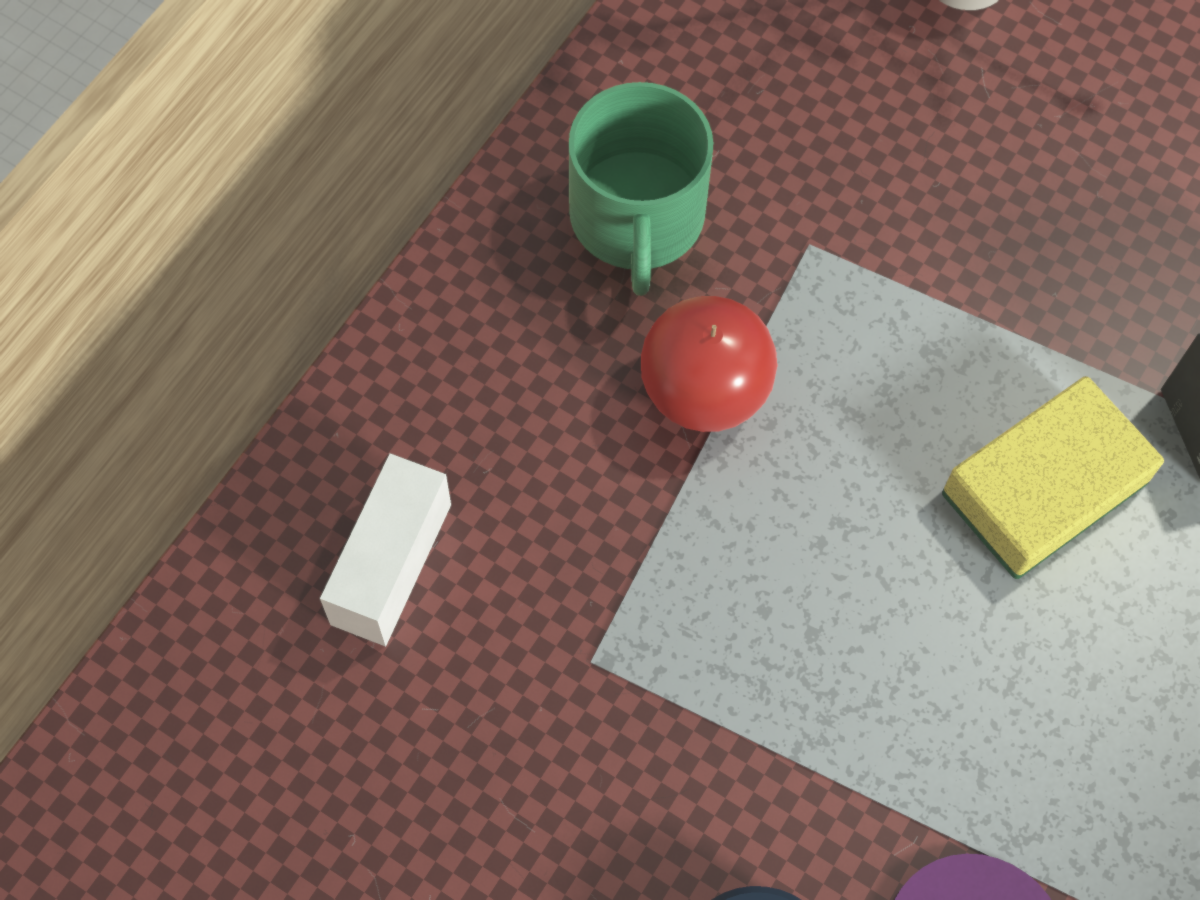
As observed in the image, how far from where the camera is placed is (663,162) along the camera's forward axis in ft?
3.788

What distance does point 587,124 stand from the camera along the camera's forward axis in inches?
43.33

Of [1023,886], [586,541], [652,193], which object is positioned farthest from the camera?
[652,193]

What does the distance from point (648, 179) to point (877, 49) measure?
0.591 feet

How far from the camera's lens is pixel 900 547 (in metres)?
1.057

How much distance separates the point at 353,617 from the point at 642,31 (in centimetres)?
44.2

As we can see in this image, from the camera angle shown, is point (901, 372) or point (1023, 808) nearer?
point (1023, 808)

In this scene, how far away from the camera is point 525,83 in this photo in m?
1.610

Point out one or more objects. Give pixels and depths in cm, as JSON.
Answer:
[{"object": "mug", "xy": [639, 164], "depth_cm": 115.4}]

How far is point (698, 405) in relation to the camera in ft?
3.390

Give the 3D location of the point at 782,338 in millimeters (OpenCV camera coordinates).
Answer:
(109, -67, 1109)

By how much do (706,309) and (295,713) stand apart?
1.048ft

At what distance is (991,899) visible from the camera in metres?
0.975

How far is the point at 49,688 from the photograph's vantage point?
1387 mm

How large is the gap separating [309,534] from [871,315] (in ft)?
1.178

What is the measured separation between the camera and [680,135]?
44.20 inches

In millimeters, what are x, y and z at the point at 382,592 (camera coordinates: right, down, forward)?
(-117, 77, 996)

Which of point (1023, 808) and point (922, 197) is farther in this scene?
point (922, 197)
